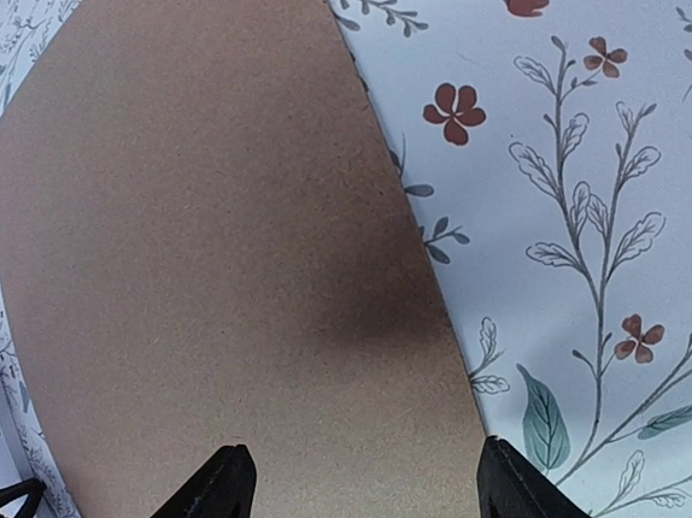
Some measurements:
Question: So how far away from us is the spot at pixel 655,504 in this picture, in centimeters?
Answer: About 8 cm

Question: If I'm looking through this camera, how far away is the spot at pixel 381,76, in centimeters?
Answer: About 11 cm

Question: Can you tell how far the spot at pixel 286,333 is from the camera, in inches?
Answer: About 5 in

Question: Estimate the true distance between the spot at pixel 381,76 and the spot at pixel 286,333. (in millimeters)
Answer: About 84 mm

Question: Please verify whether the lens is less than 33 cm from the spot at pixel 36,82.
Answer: Yes

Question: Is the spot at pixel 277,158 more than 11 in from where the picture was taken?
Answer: No

